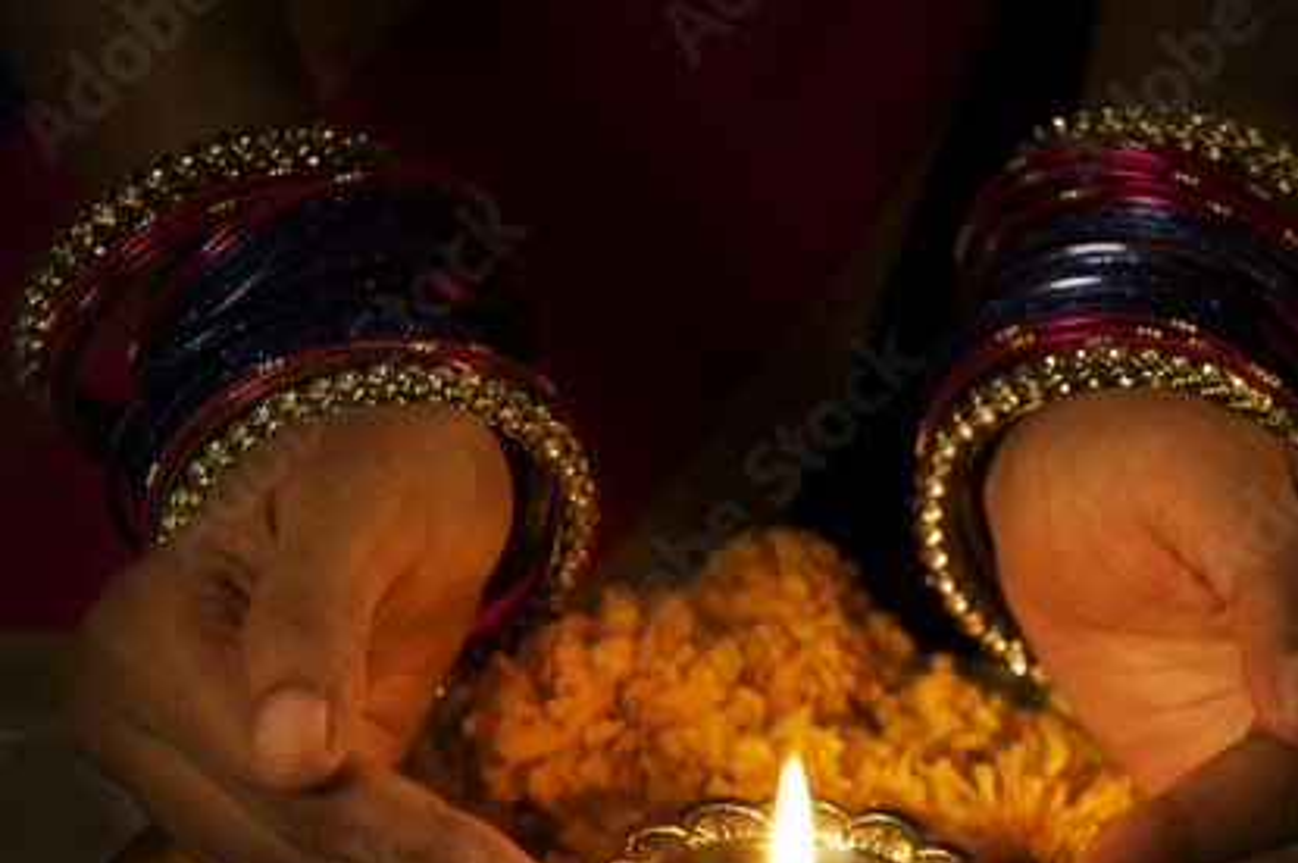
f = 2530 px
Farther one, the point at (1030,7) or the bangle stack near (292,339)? point at (1030,7)
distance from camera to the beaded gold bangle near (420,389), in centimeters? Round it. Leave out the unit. 42
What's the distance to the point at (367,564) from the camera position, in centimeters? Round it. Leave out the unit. 37
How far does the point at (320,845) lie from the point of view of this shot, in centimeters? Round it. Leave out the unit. 36
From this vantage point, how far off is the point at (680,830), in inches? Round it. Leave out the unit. 15
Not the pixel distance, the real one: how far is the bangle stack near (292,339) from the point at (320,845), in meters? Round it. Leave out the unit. 0.10
